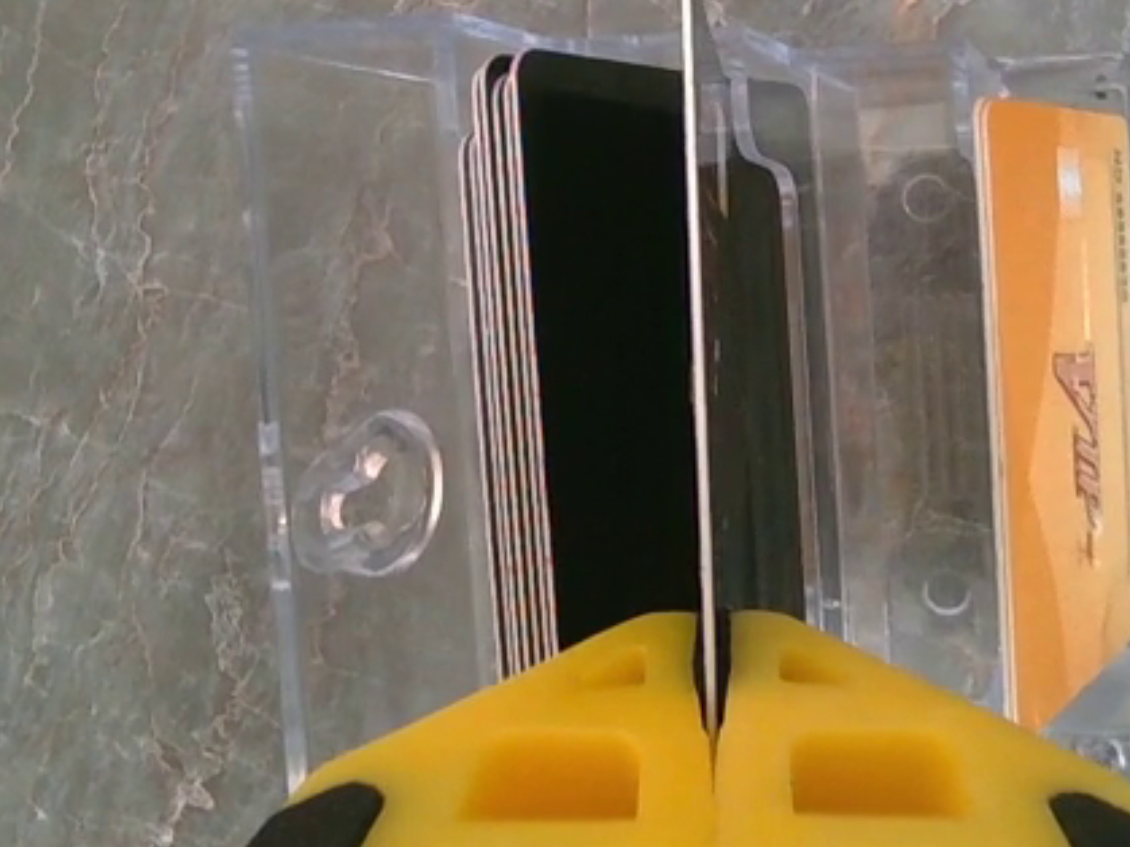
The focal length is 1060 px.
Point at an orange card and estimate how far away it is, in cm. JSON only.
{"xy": [1063, 411], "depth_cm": 15.1}
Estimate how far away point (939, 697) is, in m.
0.07
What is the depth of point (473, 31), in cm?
20.3
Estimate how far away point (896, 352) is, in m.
0.19
